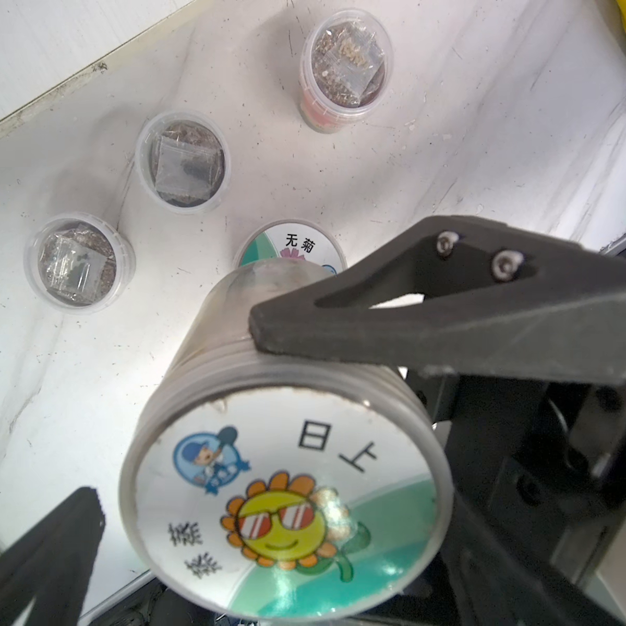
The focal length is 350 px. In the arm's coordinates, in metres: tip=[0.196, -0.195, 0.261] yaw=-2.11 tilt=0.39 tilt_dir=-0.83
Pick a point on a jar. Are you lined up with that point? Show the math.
Jar: at (285, 488)
Spot straight below the gripper: (274, 507)
Offset right in the image ≈ 0.001 m
Offset up in the image ≈ 0.011 m
Image right, in the arm's axes = (cos(yaw), sin(yaw)) = (cos(-2.11), sin(-2.11)) = (-0.513, -0.858)
Image up, in the arm's axes = (-sin(yaw), cos(yaw)) = (0.858, -0.513)
Move = offset right × image right + offset up × image up = 0.001 × (-0.513, -0.858) + 0.011 × (0.858, -0.513) = (0.009, -0.007) m
New position = tip + move = (0.196, -0.195) + (0.009, -0.007) = (0.205, -0.202) m
Distance to move = √(0.009² + (-0.007)²) = 0.011 m
Lined up (within 0.02 m)? 0.011 < 0.02, so yes
